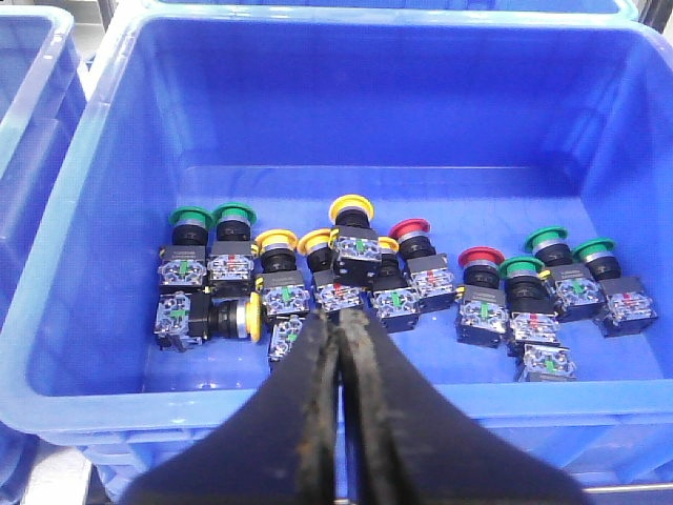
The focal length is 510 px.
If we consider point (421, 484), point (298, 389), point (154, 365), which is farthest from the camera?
point (154, 365)

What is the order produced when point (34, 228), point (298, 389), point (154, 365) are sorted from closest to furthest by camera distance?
point (298, 389) → point (34, 228) → point (154, 365)

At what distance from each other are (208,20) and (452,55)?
0.657ft

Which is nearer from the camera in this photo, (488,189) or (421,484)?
(421,484)

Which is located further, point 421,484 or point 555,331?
point 555,331

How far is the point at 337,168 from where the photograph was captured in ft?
1.737

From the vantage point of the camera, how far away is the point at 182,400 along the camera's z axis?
21.4 cm

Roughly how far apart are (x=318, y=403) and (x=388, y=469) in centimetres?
1.5

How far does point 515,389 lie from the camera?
22.5cm

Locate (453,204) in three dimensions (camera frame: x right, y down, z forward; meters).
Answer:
(0.115, -0.024, 0.509)

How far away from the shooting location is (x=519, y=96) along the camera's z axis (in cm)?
47.4

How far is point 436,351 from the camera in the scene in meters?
0.409

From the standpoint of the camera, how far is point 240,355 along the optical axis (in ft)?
1.289

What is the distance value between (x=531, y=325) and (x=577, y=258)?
0.322ft

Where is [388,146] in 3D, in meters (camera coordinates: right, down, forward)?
(0.051, -0.082, 0.513)

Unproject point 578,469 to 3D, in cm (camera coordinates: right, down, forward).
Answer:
(15.4, 15.3, 33.2)

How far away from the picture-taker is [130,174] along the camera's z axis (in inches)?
14.24

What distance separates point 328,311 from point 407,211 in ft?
0.495

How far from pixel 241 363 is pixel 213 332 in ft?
0.101

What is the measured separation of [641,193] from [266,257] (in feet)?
1.028

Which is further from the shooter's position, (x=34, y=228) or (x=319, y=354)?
(x=34, y=228)

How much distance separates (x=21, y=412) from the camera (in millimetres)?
207

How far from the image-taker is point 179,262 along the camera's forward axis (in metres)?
0.410
